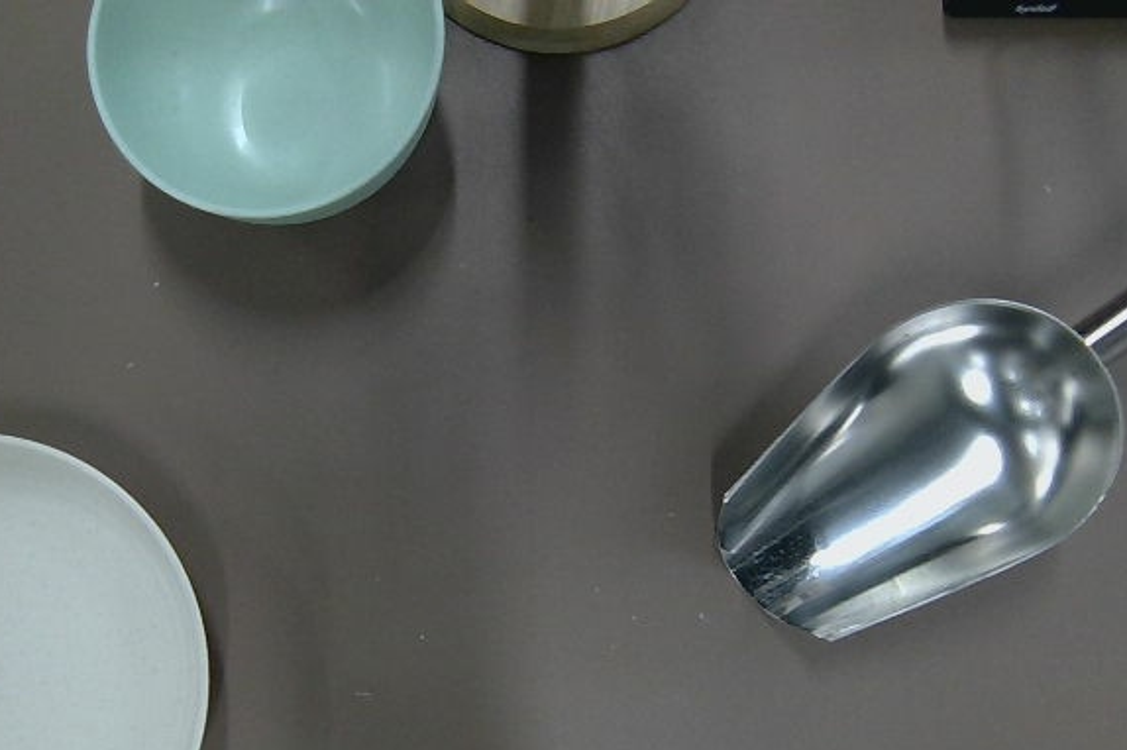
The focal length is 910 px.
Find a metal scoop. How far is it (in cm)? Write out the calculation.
Pixel: (921, 474)
Opposite edges: (889, 330), (993, 576)
Apparent span = sqrt((993 - 889)^2 + (576 - 330)^2) = 267 px
True span ≈ 10.1 cm
Distance from the camera = focal length * true span / apparent span = 910 * 10.1 / 267 = 34.4 cm
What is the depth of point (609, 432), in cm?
37.5
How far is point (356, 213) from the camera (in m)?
0.387
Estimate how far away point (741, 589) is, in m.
0.369
